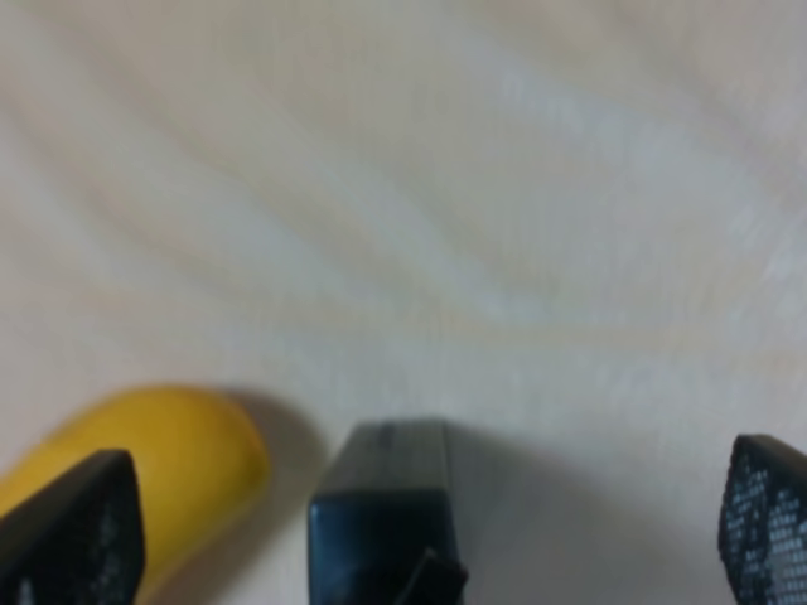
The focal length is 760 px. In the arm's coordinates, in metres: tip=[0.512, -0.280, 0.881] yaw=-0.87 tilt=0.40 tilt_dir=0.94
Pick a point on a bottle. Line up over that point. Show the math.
Bottle: at (382, 503)
Spot straight below the gripper: (455, 389)
Gap right in the image ≈ -0.013 m
Gap up in the image ≈ -0.010 m
Image right, in the arm's axes = (cos(yaw), sin(yaw)) = (cos(-0.87), sin(-0.87)) = (0.645, -0.764)
Image up, in the arm's axes = (-sin(yaw), cos(yaw)) = (0.764, 0.645)
Move = gap right × image right + gap up × image up = -0.013 × (0.645, -0.764) + (-0.010) × (0.764, 0.645) = (-0.016, 0.003) m
New position = tip + move = (0.512, -0.280) + (-0.016, 0.003) = (0.496, -0.277) m
Length of the move = √((-0.016)² + 0.003²) = 0.016 m
Already lined up (within 0.02 m)? 0.016 < 0.02, so yes
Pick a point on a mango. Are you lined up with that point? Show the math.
Mango: at (165, 466)
Spot straight below the gripper: (455, 389)
Gap right in the image ≈ -0.089 m
Gap up in the image ≈ -0.019 m
Image right, in the arm's axes = (cos(yaw), sin(yaw)) = (cos(-0.87), sin(-0.87)) = (0.645, -0.764)
Image up, in the arm's axes = (-sin(yaw), cos(yaw)) = (0.764, 0.645)
Move = gap right × image right + gap up × image up = -0.089 × (0.645, -0.764) + (-0.019) × (0.764, 0.645) = (-0.072, 0.056) m
New position = tip + move = (0.512, -0.280) + (-0.072, 0.056) = (0.440, -0.224) m
Length of the move = √((-0.072)² + 0.056²) = 0.091 m
Lined up (within 0.02 m)? 0.091 ≥ 0.02, so no
